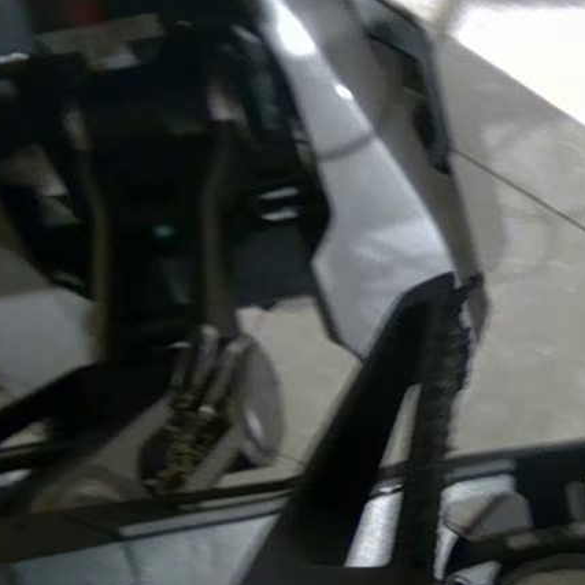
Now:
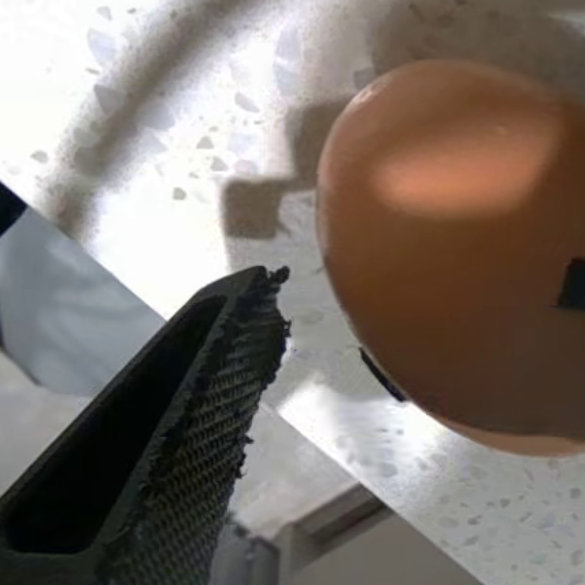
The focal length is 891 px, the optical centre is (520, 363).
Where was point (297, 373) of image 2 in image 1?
out of view
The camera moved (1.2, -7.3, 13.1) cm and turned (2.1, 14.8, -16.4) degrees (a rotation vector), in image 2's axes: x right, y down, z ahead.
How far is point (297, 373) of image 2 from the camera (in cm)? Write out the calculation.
Same point in image 1: out of view, so can't triangulate
Depth by eye ~ 15.3 cm
